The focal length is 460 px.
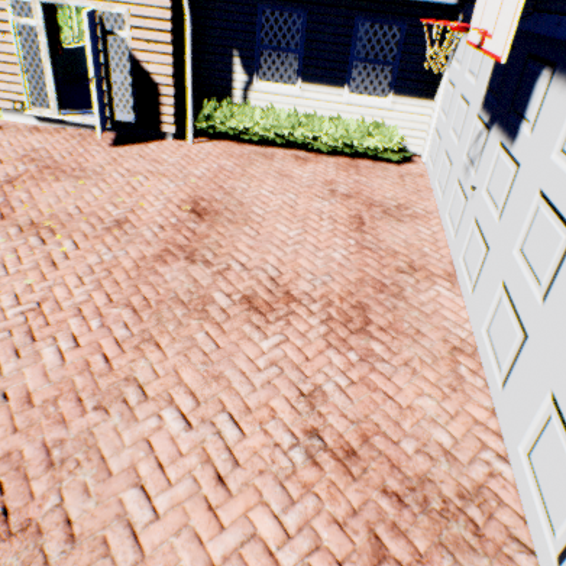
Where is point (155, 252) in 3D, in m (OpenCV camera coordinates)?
(-1.66, -0.41, 6.12)

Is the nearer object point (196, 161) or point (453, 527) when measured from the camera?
point (453, 527)

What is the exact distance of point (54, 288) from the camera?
17.4 ft

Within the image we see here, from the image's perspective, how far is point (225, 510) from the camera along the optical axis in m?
3.28

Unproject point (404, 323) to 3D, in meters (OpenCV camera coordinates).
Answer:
(1.38, 0.45, 5.19)

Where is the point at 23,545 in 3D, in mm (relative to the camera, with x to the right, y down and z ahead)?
(-1630, 1649, 3023)

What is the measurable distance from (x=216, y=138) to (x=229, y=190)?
306 centimetres

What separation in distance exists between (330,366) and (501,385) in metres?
1.54

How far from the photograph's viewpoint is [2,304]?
5.01 m

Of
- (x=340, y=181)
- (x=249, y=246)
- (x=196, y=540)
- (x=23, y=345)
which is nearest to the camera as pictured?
(x=196, y=540)

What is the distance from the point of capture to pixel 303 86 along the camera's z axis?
10.0 meters

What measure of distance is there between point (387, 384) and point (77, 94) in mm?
11360

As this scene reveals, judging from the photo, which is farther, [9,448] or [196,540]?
[9,448]

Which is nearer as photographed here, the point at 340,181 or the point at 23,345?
the point at 23,345

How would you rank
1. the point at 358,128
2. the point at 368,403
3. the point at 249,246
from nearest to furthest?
the point at 368,403 < the point at 249,246 < the point at 358,128

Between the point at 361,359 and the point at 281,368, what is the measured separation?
2.68ft

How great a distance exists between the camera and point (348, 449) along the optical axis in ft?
12.3

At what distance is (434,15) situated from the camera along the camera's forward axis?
29.1 feet

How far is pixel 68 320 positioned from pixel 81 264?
3.69ft

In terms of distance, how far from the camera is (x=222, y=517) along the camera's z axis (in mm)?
3238

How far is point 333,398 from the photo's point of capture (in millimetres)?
4194

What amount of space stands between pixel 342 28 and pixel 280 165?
311 centimetres

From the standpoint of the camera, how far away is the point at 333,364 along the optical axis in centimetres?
457
